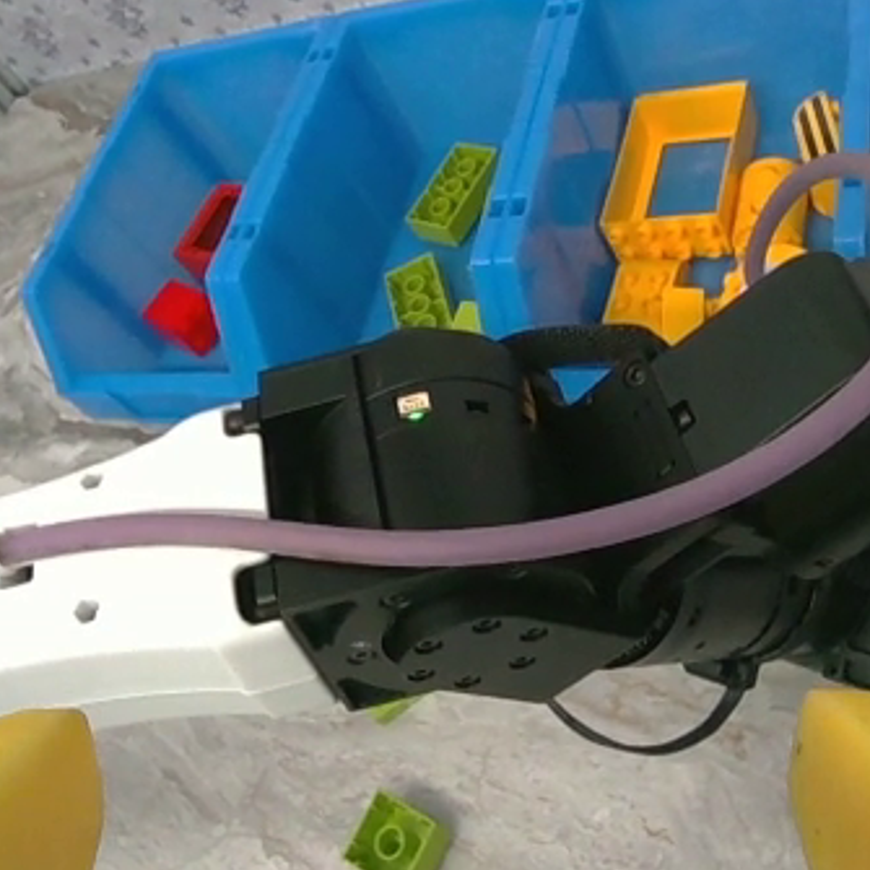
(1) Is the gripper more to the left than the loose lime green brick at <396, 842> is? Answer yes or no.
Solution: no
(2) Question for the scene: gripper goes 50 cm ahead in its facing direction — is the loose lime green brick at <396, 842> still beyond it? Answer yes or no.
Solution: no
